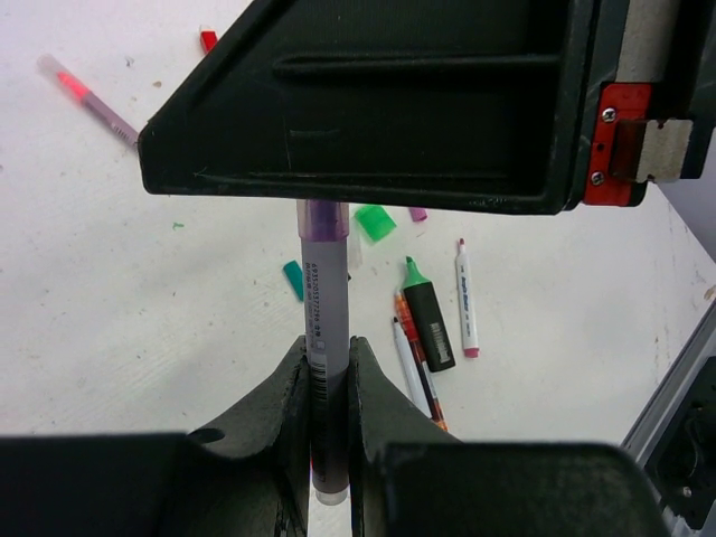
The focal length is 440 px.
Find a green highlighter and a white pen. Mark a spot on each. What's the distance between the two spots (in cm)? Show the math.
Green highlighter: at (418, 291), depth: about 36.5 cm
White pen: at (471, 346), depth: about 37.5 cm
Offset across the image: about 6.7 cm
Depth offset = 37.5 - 36.5 = 1.0 cm
Total distance = sqrt(offset across the image^2 + depth offset^2) = sqrt(6.7^2 + 1.0^2) = 6.8 cm
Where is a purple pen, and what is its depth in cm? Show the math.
Location: (321, 218)
Edge pixels: (307, 353), (348, 351)
Apparent size = sqrt((348 - 307)^2 + (353 - 351)^2) = 41 px
Real size: about 1.0 cm
Depth = focal length * real size / apparent size = 440 * 1.0 / 41 = 10.7 cm
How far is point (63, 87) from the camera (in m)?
0.316
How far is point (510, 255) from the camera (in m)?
0.441
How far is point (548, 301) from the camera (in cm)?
44.1
